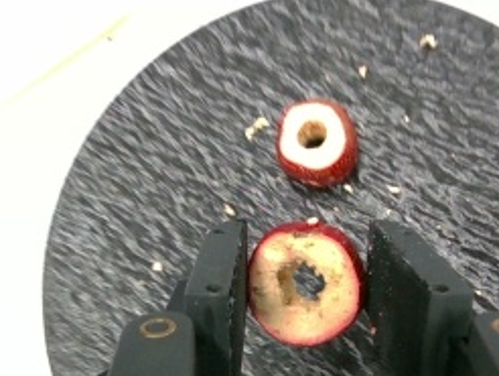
width (the red fruit slice located at (317, 139)):
1 inch
Euclidean the red fruit slice located at (317, 139)–the black plate located at (469, 114):
2 inches
